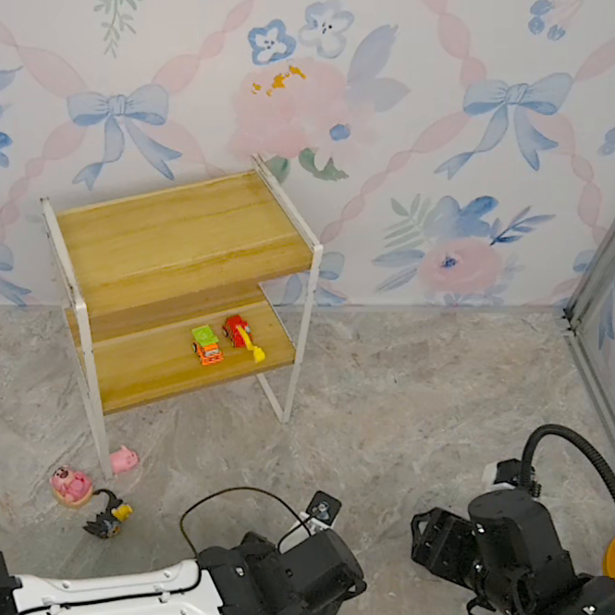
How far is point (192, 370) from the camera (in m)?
0.948
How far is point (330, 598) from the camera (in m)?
0.646
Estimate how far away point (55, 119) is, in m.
0.990
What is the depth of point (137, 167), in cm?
105.3
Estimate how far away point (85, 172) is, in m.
1.058
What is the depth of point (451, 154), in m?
1.039
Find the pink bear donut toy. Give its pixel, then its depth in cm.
(70, 487), 97.7 cm
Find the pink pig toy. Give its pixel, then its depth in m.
(123, 460), 1.015 m
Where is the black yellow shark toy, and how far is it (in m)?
(111, 518), 0.946 m
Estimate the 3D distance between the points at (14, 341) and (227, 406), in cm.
39.0
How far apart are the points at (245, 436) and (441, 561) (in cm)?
40.0
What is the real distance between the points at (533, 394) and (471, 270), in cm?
24.2
